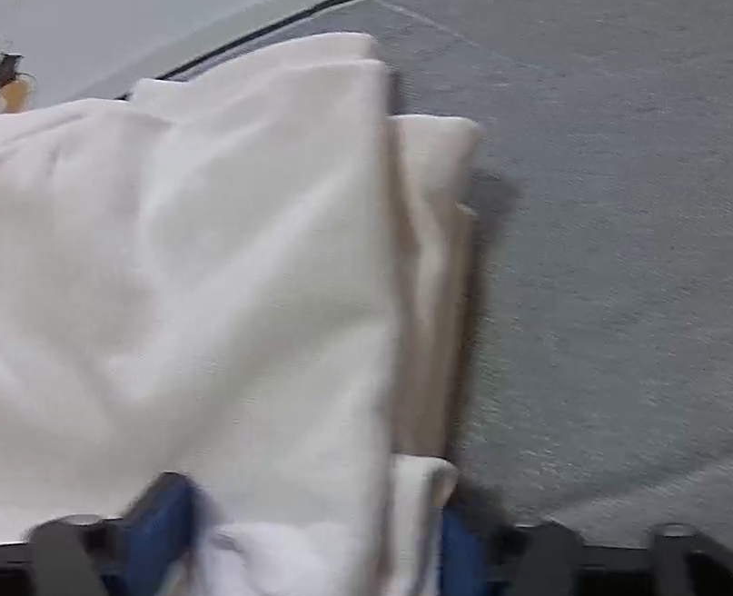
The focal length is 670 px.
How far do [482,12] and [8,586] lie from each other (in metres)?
0.229

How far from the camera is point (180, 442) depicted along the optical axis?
142 millimetres

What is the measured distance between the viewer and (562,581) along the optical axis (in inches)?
3.11

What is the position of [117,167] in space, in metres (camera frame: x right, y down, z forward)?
(-0.068, -0.036, 0.177)

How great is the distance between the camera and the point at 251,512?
13.1 centimetres

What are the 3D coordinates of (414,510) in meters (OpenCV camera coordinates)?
(0.010, 0.040, 0.127)

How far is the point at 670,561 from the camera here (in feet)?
0.266

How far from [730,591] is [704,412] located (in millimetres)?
89

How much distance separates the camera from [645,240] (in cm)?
17.9

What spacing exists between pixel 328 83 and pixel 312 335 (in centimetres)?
6.4

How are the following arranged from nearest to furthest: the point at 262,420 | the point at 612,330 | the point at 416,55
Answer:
the point at 262,420 → the point at 612,330 → the point at 416,55

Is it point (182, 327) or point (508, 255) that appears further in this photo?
point (508, 255)

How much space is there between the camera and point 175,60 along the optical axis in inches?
10.99

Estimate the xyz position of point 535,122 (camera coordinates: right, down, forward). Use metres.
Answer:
(0.053, -0.055, 0.206)

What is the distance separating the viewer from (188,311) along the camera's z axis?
0.495 ft

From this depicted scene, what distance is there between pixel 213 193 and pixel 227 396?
51 millimetres

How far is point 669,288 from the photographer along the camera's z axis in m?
0.171

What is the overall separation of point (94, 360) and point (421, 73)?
0.479 ft

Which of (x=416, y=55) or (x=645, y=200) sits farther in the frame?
(x=416, y=55)

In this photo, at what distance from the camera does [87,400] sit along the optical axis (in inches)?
6.06

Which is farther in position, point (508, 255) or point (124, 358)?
point (508, 255)

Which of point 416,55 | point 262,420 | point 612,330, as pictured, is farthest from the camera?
point 416,55

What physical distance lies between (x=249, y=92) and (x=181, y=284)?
5.6 centimetres
